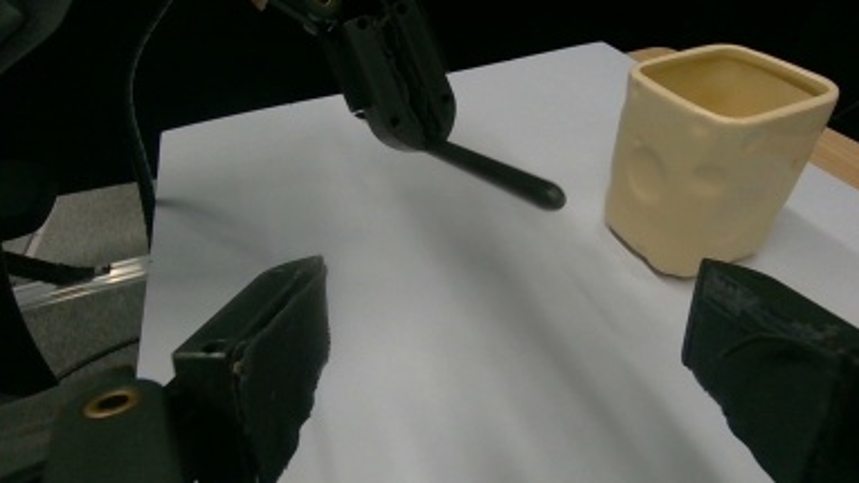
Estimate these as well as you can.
1. Across, is the cream square cup near column 740, row 95 bigger than 55 mm?
Yes.
